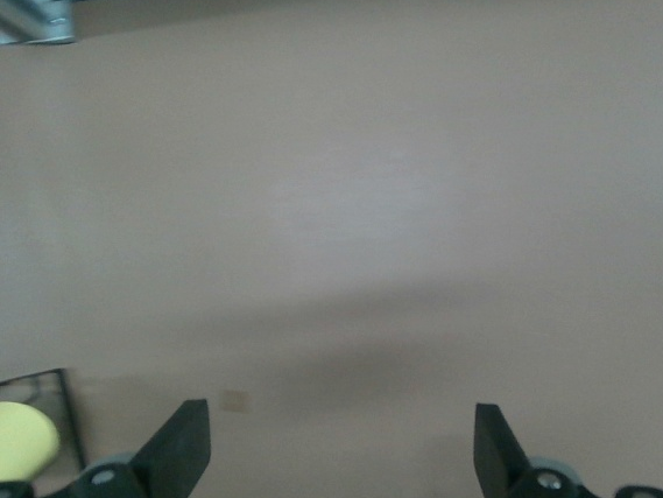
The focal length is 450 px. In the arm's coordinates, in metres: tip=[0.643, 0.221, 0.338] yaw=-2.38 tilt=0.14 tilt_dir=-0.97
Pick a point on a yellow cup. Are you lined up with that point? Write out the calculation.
Yellow cup: at (23, 439)
Going straight down, the gripper lands at: (357, 307)
Offset right in the image ≈ -0.325 m
Offset up in the image ≈ -0.118 m
Image right, in the arm's axes = (cos(yaw), sin(yaw)) = (cos(-2.38), sin(-2.38)) = (-0.724, -0.690)
Image up, in the arm's axes = (-sin(yaw), cos(yaw)) = (0.690, -0.724)
Move = offset right * image right + offset up * image up = -0.325 * (-0.724, -0.690) + (-0.118) * (0.690, -0.724) = (0.154, 0.310) m
Target = tip + move = (0.643, 0.221) + (0.154, 0.310) = (0.797, 0.531) m
Length of the move = sqrt(0.154^2 + 0.310^2) = 0.346 m
Lined up (within 0.02 m)? 0.346 >= 0.02, so no
